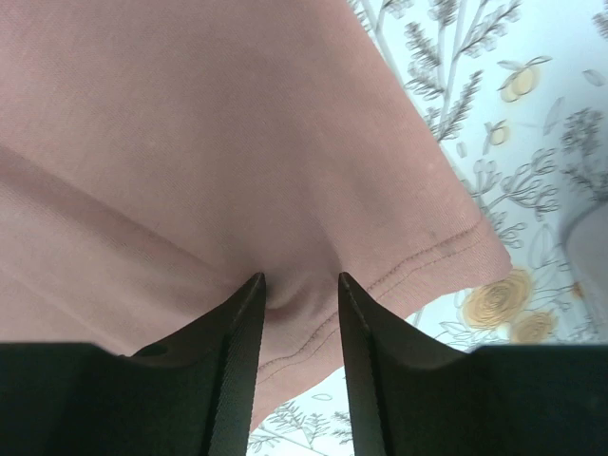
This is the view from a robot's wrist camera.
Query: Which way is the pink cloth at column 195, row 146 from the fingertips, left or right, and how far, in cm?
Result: left 3.4
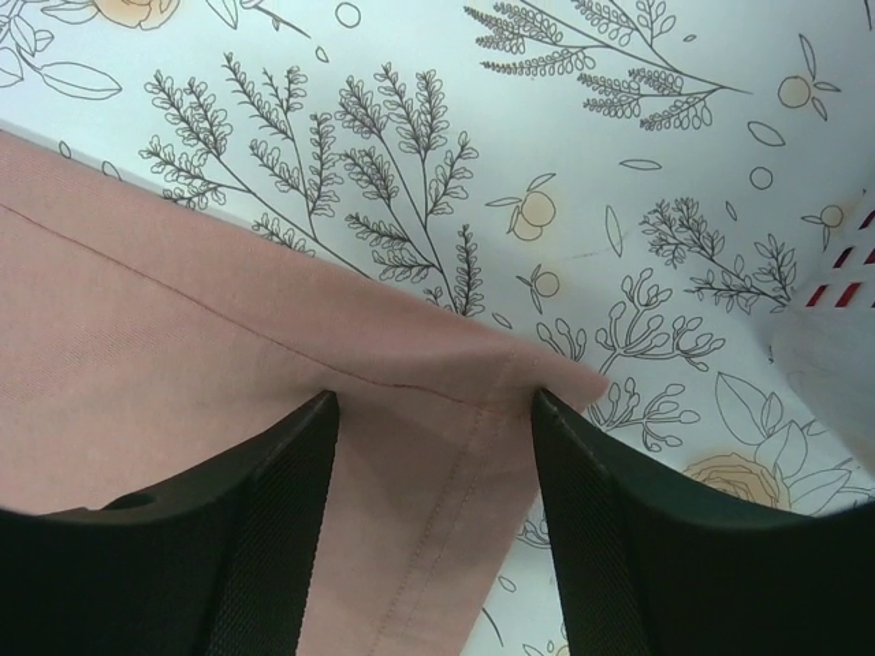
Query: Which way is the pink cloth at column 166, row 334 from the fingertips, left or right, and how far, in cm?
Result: left 7.5
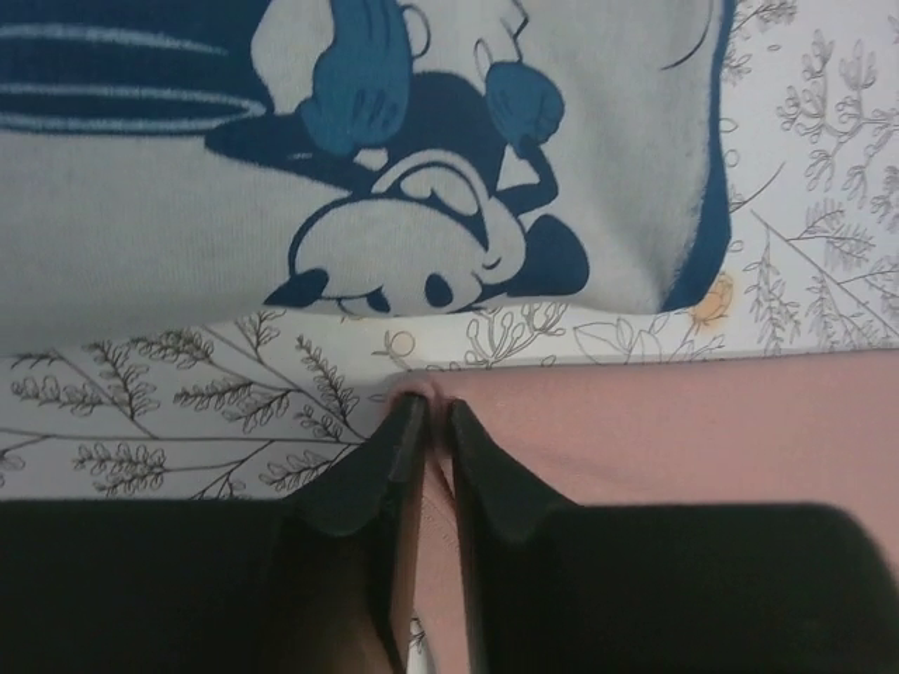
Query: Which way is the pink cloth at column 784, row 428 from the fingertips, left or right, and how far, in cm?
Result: right 14.2
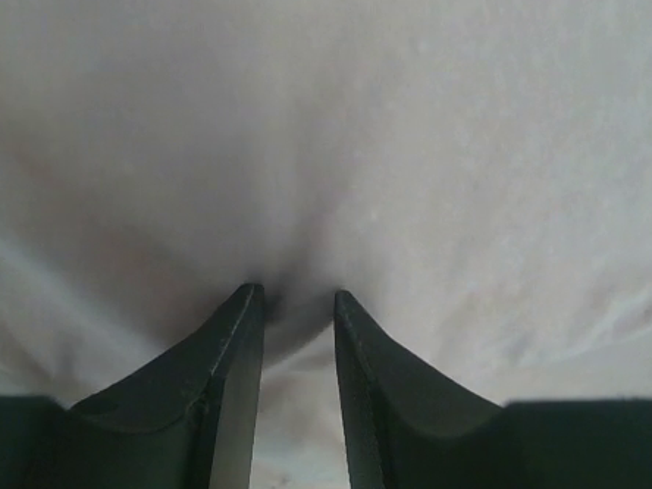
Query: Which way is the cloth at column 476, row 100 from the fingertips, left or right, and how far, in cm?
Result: right 4.1
